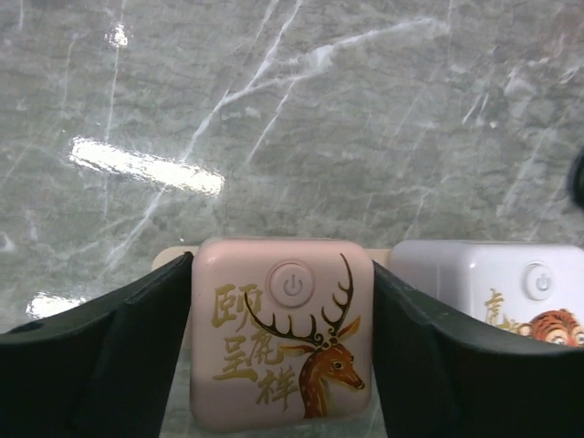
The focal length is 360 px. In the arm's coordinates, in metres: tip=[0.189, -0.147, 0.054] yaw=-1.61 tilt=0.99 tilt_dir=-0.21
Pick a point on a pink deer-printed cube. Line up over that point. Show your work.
Pink deer-printed cube: pixel (275, 366)
Spot straight below the gripper: (276, 263)
Error right in the picture: about -0.008 m
Error up in the picture: about -0.030 m
Picture right, in the arm's axes = (cos(yaw), sin(yaw)) = (cos(-1.61), sin(-1.61)) = (-0.039, -0.999)
Picture up, in the arm's axes = (-sin(yaw), cos(yaw)) = (0.999, -0.039)
Move = error right * picture right + error up * picture up = -0.008 * (-0.039, -0.999) + (-0.030) * (0.999, -0.039) = (-0.030, 0.009) m
Target = tip + move = (0.189, -0.147) + (-0.030, 0.009) = (0.159, -0.138) m
Length of the move = sqrt((-0.030)^2 + 0.009^2) = 0.031 m
Lined up before the move (within 0.02 m)? 0.031 >= 0.02, so no
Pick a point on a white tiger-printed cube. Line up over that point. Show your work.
White tiger-printed cube: pixel (493, 284)
Spot straight below the gripper: (276, 263)
Error right in the picture: about 0.067 m
Error up in the picture: about -0.005 m
Picture right, in the arm's axes = (cos(yaw), sin(yaw)) = (cos(-1.61), sin(-1.61)) = (-0.039, -0.999)
Picture up, in the arm's axes = (-sin(yaw), cos(yaw)) = (0.999, -0.039)
Move = error right * picture right + error up * picture up = 0.067 * (-0.039, -0.999) + (-0.005) * (0.999, -0.039) = (-0.008, -0.067) m
Target = tip + move = (0.189, -0.147) + (-0.008, -0.067) = (0.181, -0.214) m
Length of the move = sqrt((-0.008)^2 + (-0.067)^2) = 0.067 m
Lined up before the move (within 0.02 m)? 0.067 >= 0.02, so no
